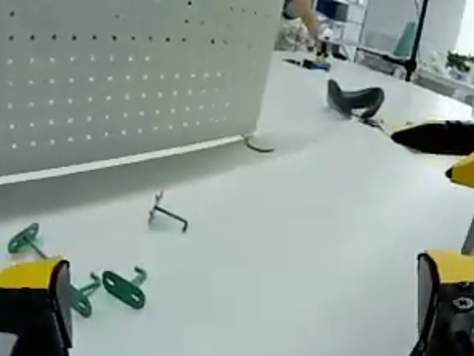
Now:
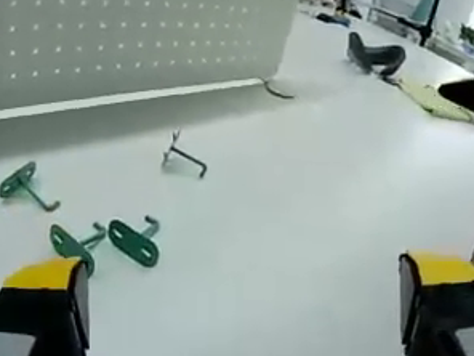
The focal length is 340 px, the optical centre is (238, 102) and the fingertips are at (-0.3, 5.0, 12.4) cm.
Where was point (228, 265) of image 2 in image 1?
[208, 307]
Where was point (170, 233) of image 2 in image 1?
[156, 282]
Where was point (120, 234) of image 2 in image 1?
[113, 283]
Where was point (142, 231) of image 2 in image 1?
[131, 279]
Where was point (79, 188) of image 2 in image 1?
[75, 245]
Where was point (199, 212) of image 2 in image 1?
[185, 263]
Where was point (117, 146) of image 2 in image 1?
[106, 208]
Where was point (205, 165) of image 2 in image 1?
[186, 222]
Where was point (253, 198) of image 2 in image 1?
[232, 248]
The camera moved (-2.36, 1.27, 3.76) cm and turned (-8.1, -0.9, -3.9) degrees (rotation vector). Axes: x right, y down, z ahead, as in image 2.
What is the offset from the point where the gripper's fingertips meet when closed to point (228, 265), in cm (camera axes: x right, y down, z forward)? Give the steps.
In image 1: (208, 307)
Lens distortion: too large to triangulate
Depth by eye ≈ 23.8 cm
Right of the camera ≈ -0.8 cm
Down from the camera ≈ 12.4 cm
From the fingertips = (right, down, depth) − fingertips = (-0.8, 12.4, 23.8) − (-0.3, 5.0, 12.4) = (-0.5, 7.4, 11.4) cm
If I closed now, would that point be between the fingertips? no
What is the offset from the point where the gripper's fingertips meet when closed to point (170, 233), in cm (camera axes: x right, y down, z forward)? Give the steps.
In image 1: (156, 282)
Lens distortion: too large to triangulate
Depth by eye ≈ 25.3 cm
Right of the camera ≈ -5.4 cm
Down from the camera ≈ 10.4 cm
From the fingertips = (right, down, depth) − fingertips = (-5.4, 10.4, 25.3) − (-0.3, 5.0, 12.4) = (-5.1, 5.4, 12.9) cm
If I closed now, would that point be between the fingertips? no
